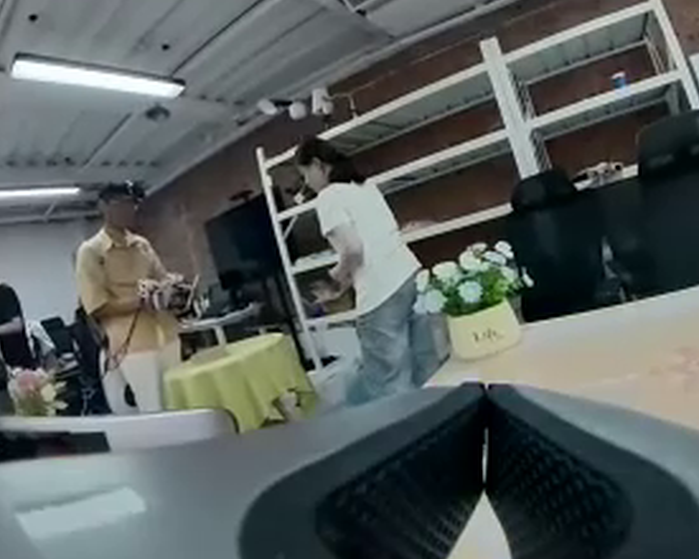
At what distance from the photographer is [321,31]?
2867 millimetres

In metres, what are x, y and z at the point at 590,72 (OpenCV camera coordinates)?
(1.532, -1.360, 1.925)

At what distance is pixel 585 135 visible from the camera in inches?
80.66

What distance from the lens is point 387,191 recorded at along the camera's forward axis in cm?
295.7

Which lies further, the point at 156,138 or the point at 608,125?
the point at 156,138

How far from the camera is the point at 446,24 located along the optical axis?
2.357 m

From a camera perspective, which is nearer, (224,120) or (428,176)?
(428,176)

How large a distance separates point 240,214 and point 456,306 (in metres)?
3.281

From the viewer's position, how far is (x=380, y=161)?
3.067m

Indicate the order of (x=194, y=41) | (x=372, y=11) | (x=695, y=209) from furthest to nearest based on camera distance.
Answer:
(x=194, y=41) > (x=372, y=11) > (x=695, y=209)

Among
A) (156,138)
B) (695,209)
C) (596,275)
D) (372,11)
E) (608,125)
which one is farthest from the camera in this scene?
(156,138)

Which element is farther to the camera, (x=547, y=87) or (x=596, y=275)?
(x=547, y=87)

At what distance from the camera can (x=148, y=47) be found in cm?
260.9

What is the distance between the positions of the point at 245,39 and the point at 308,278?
6.516ft

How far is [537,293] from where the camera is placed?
161.9 centimetres

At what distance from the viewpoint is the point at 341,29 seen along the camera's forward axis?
286.1cm

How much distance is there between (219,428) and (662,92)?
8.335 ft

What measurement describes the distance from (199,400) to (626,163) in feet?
8.794

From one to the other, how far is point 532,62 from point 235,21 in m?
2.179

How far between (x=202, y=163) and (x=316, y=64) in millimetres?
2032

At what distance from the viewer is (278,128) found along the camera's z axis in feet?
12.083

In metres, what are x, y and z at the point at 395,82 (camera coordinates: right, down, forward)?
(0.297, -1.578, 2.853)

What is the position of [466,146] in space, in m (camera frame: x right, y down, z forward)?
(0.641, -0.760, 2.032)
